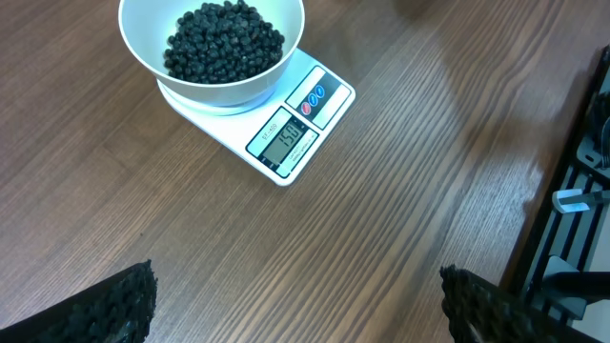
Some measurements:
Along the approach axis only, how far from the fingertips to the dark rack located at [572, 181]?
0.260 m
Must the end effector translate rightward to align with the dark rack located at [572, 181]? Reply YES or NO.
YES
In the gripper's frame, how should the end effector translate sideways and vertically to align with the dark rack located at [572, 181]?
0.324 m right and 0.101 m down
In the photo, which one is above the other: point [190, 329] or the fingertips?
the fingertips
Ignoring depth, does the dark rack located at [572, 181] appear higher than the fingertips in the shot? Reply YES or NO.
YES
